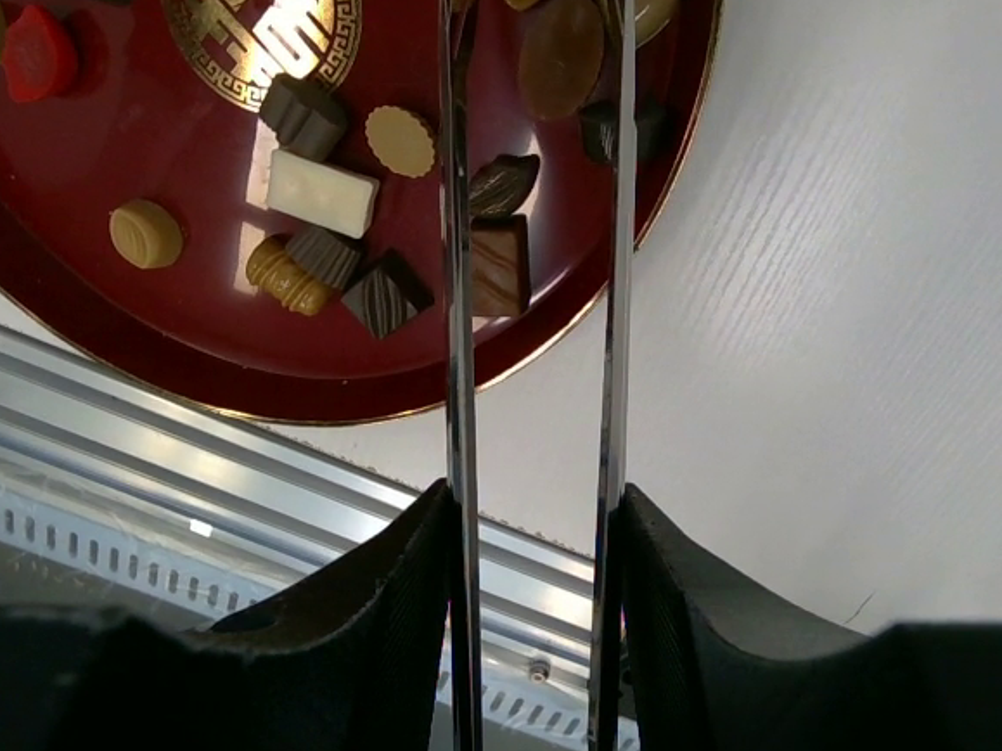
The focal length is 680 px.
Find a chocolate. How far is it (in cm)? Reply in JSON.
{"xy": [501, 244], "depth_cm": 24.0}
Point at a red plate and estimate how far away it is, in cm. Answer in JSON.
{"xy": [142, 128], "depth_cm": 24.8}
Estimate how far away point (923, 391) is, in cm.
26.9
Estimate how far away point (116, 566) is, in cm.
35.6
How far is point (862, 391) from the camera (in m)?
0.272
